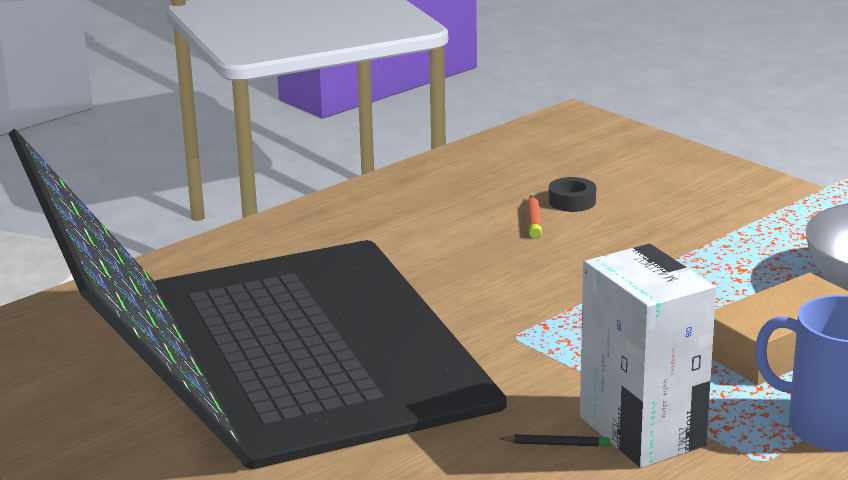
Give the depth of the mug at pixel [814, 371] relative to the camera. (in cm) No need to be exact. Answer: 136 centimeters.
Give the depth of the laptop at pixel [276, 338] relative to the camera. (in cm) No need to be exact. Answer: 155 centimeters.
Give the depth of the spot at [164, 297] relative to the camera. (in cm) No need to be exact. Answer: 163 centimeters.
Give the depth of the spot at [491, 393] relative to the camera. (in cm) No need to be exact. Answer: 145 centimeters.
